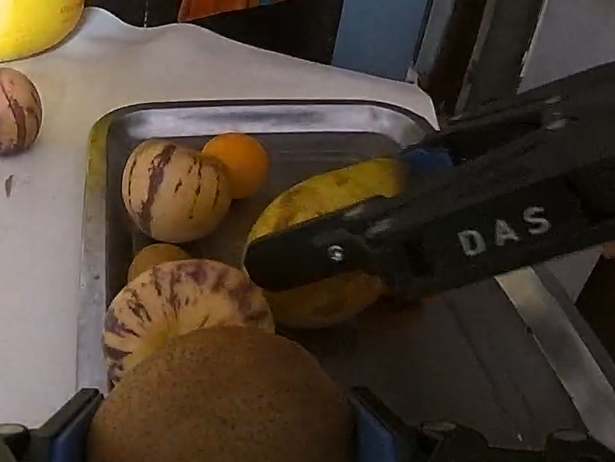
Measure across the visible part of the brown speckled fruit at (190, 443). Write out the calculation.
Real span ≈ 5.4 cm
Edge pixels: (89, 441), (348, 448)
Span in pixels = √((348 − 89)² + (448 − 441)²) = 259 px
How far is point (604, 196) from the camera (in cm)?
10.8
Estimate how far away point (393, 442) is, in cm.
10.5
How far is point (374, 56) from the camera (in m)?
1.801
